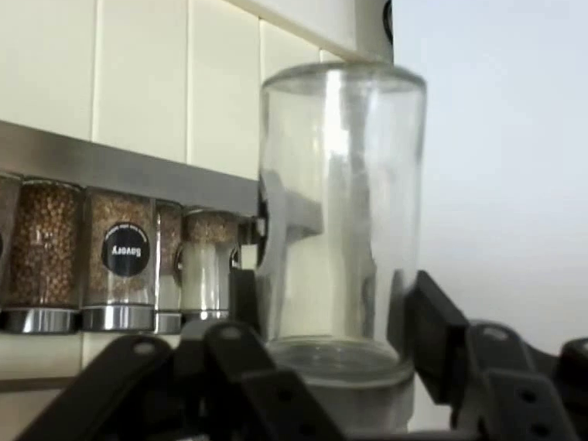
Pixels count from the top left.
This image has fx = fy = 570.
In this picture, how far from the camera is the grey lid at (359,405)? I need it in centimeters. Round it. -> 14 centimetres.
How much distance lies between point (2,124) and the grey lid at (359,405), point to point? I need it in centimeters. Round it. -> 22 centimetres.
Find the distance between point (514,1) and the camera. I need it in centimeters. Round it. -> 53 centimetres.
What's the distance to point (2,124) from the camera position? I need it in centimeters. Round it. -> 27 centimetres.
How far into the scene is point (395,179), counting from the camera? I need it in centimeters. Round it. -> 15 centimetres.
